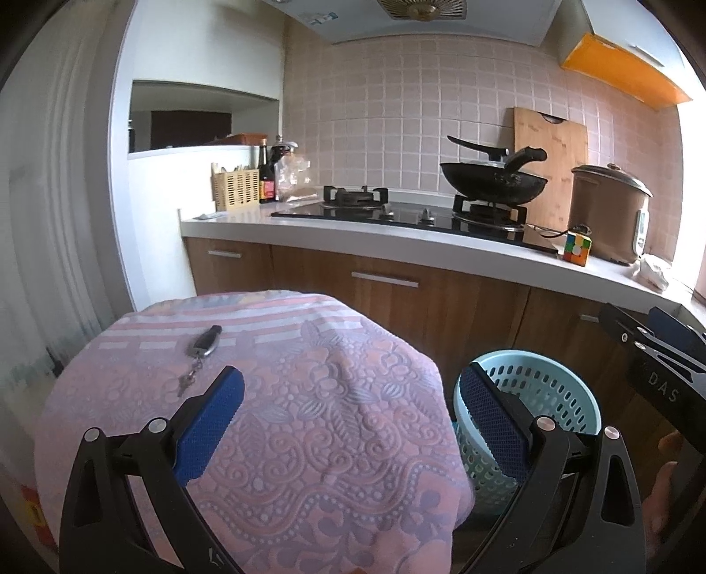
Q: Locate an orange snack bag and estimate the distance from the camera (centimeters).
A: I don't see any orange snack bag in this image.
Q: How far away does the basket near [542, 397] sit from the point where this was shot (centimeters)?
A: Close to 41.3 centimetres.
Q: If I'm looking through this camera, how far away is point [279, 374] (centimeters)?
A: Close to 32.4 centimetres.
